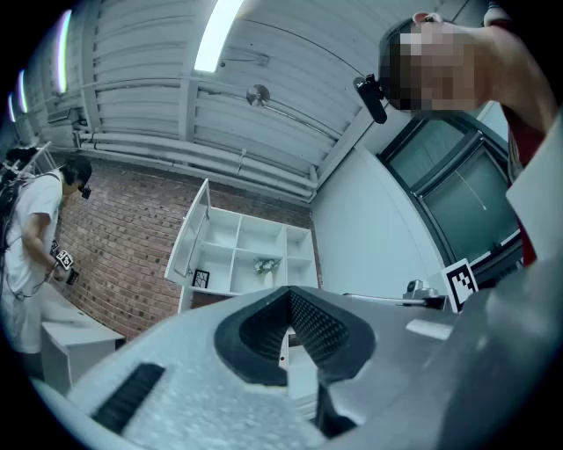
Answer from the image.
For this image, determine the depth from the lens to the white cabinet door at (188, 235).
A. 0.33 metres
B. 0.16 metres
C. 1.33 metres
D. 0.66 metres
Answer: D
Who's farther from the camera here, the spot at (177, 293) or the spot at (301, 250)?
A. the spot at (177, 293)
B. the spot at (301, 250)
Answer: B
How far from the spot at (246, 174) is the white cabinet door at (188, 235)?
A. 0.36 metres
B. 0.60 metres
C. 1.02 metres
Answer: C
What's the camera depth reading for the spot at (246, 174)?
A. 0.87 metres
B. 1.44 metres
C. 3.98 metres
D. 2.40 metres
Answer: B
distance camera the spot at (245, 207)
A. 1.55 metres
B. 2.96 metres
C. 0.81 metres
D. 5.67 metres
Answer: A
